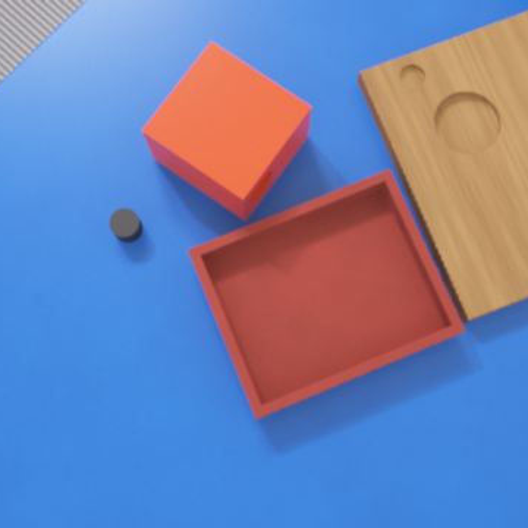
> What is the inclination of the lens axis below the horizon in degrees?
78°
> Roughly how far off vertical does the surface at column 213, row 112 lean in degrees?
90°
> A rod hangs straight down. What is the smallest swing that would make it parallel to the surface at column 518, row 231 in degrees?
90°
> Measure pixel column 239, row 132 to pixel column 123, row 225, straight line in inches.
4 inches
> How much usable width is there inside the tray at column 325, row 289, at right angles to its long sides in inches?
4 inches
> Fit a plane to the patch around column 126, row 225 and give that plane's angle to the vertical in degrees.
89°
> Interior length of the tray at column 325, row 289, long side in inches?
5 inches
